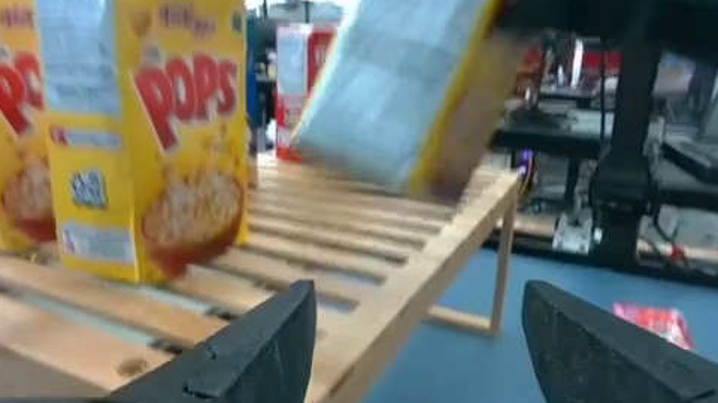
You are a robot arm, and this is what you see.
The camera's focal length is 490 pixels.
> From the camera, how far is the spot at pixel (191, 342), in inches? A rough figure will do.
6 inches.
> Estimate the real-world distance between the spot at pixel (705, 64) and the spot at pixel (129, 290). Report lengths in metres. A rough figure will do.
0.24 metres.
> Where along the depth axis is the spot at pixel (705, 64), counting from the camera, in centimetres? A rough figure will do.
18 centimetres.
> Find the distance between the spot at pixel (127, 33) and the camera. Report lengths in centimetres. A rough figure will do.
17 centimetres.
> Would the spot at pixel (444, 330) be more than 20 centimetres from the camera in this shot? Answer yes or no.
Yes.
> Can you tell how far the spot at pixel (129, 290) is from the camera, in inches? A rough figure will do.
7 inches.
